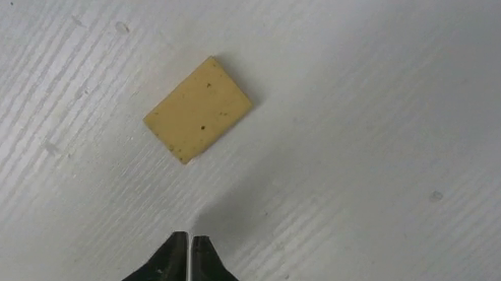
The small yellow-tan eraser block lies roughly 5.1 centimetres from the fingertips.
